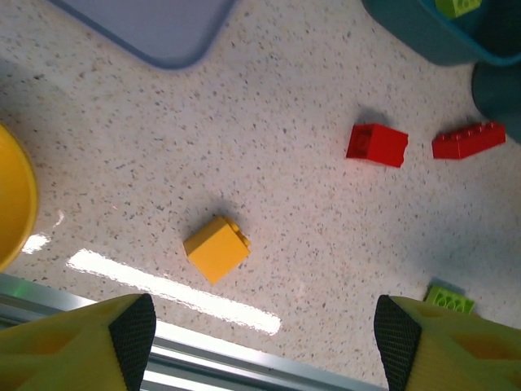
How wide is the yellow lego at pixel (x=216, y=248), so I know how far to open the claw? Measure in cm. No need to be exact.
4 cm

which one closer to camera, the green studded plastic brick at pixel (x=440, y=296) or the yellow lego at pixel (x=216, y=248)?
The yellow lego

